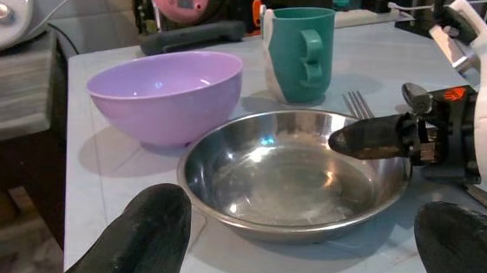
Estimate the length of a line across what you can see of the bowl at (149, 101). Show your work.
Real size: about 11.9 cm
Edges: (98, 107), (239, 92)
Size in the image = sqrt((239 - 98)^2 + (107 - 92)^2) = 142 px
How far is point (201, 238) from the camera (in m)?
0.23
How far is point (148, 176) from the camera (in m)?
0.30
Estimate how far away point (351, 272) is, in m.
0.20
